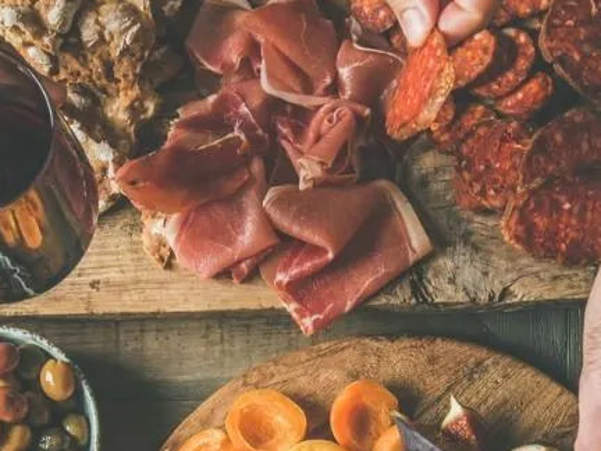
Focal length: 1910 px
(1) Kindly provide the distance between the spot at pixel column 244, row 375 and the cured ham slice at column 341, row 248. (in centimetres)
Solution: ~9.1cm
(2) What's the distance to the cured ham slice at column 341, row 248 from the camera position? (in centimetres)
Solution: ~103.0cm
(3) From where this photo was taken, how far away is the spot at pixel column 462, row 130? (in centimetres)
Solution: ~104.7cm
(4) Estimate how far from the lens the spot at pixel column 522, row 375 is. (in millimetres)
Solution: ~1050mm
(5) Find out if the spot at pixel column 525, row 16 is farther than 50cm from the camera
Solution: yes
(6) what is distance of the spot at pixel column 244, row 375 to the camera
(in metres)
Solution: ~1.062m
